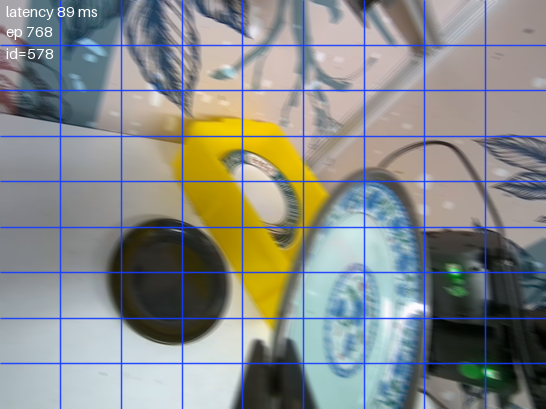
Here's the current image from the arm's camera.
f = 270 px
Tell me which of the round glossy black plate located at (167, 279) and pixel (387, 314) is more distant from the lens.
round glossy black plate located at (167, 279)

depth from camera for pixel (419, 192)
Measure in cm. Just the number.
63.3

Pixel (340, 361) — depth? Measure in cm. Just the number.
13.6

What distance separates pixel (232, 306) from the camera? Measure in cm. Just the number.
38.2

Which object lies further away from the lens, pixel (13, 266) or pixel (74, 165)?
pixel (74, 165)

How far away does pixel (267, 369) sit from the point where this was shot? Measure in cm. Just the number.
8.2

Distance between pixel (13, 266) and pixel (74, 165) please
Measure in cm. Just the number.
13.6

